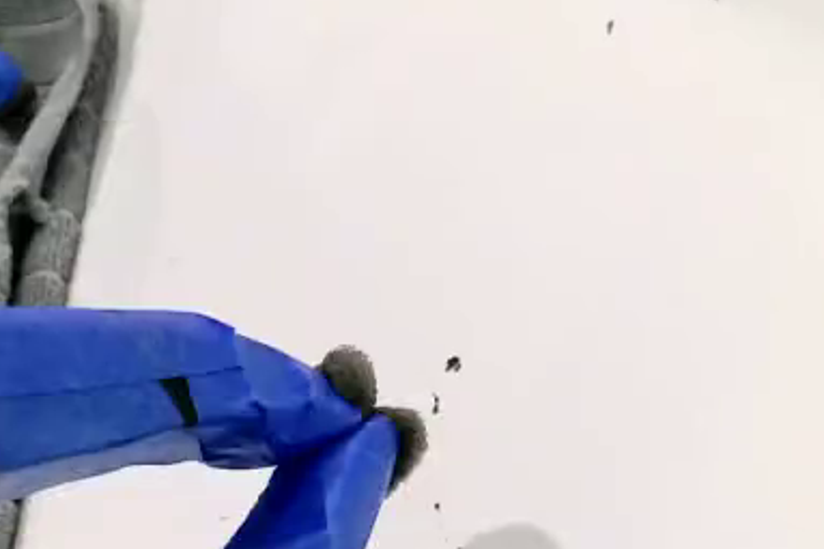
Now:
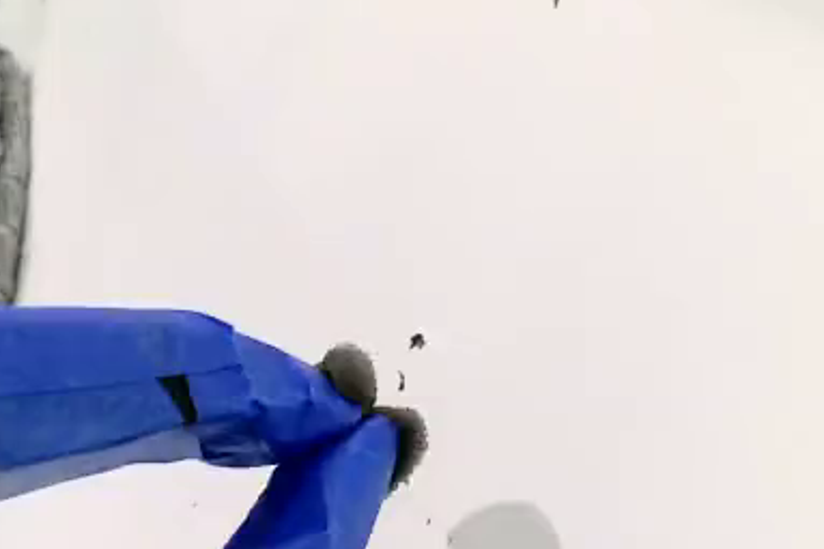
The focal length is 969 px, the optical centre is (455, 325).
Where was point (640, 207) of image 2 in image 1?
[679, 238]
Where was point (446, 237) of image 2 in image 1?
[481, 256]
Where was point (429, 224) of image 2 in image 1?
[464, 242]
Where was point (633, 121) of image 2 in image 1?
[678, 151]
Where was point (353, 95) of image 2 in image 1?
[399, 109]
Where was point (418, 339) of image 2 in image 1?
[454, 362]
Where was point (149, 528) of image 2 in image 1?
[164, 527]
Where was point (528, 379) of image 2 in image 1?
[554, 405]
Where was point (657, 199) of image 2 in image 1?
[697, 230]
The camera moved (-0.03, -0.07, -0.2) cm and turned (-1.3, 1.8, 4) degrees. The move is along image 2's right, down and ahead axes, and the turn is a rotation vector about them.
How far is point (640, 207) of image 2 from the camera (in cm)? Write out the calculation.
Match in image 1: (679, 238)
Lens distortion: small
Corrected for the turn = (679, 238) rotated by (1.3, -1.8, -4) degrees = (640, 202)
Disparity in y = 202 − 207 = -5 px, too small to triangulate
Depth ≈ 17.1 cm
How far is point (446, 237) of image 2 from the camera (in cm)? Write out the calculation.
Match in image 1: (481, 256)
Lens distortion: small
Corrected for the turn = (481, 256) rotated by (1.3, -1.8, -4) degrees = (445, 233)
Disparity in y = 233 − 237 = -4 px, too small to triangulate
Depth ≈ 20.1 cm
